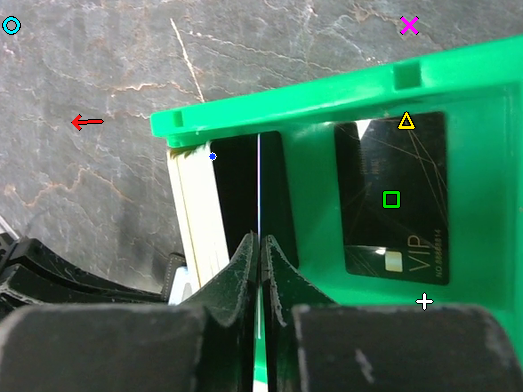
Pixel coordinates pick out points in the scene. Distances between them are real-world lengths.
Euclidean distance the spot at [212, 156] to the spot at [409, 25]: 110mm
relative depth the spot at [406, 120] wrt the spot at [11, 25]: -183mm
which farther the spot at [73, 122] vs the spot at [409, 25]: the spot at [73, 122]
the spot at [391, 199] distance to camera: 177mm
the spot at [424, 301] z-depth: 180mm
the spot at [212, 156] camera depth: 166mm
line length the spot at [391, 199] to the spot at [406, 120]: 40mm
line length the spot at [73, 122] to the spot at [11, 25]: 127mm
